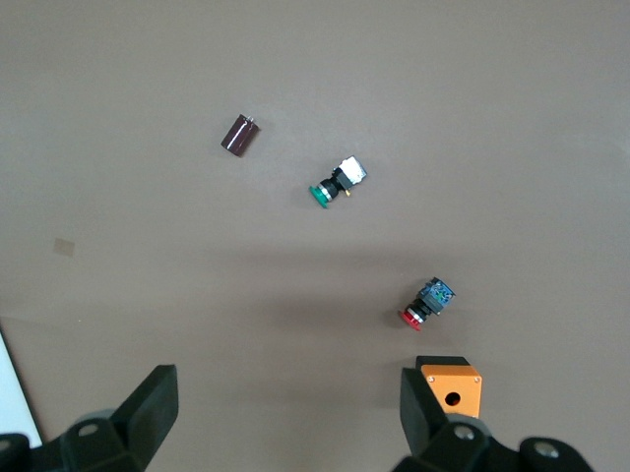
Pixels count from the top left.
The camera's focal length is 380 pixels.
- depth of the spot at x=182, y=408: 60.3 cm
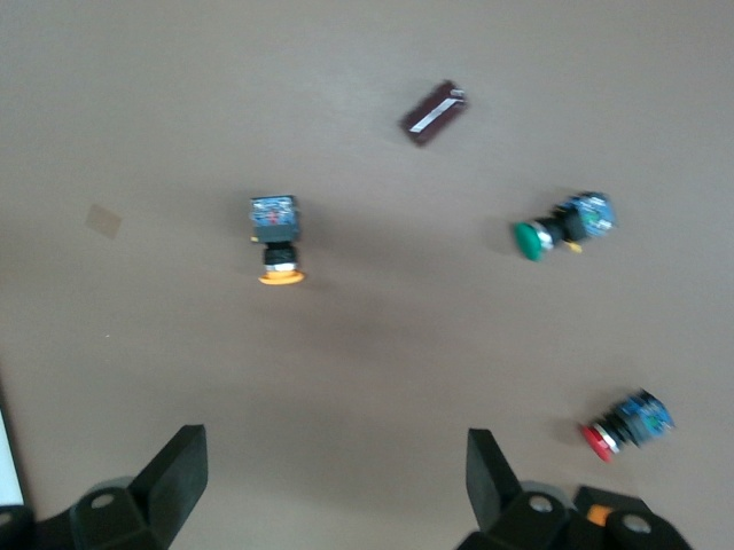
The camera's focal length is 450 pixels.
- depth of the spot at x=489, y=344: 44.1 cm
